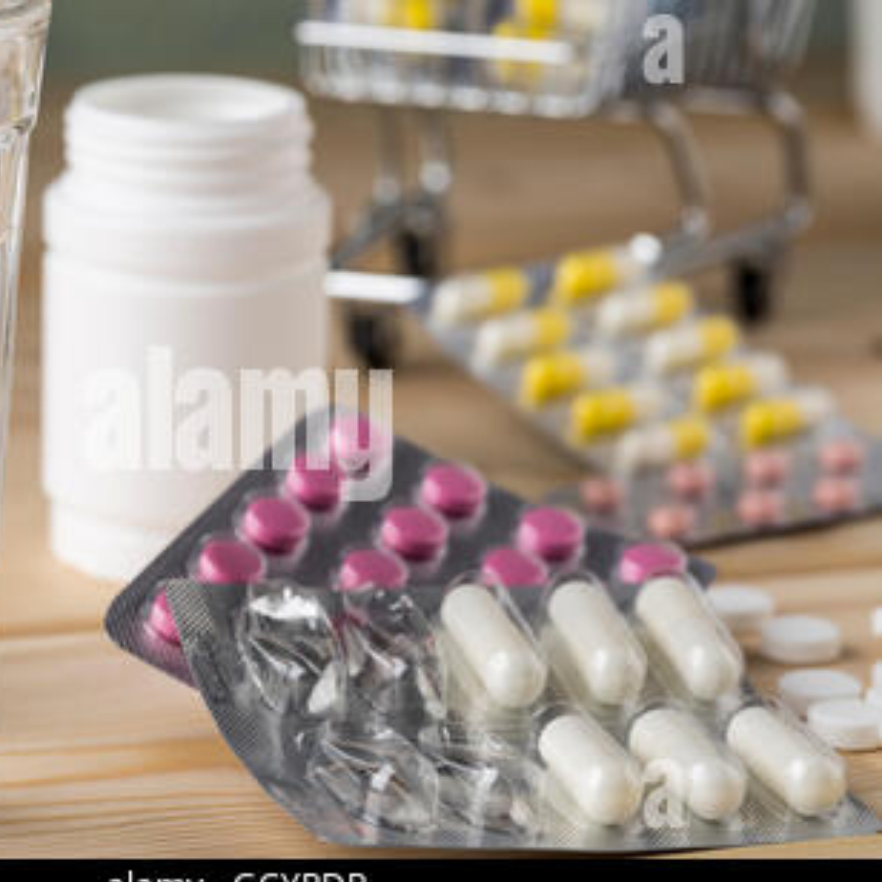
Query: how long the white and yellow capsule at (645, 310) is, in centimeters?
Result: Around 2cm.
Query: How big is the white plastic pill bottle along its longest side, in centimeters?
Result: Around 8cm.
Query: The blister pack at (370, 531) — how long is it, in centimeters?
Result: Around 9cm.
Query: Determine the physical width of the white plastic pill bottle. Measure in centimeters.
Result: Around 4cm.
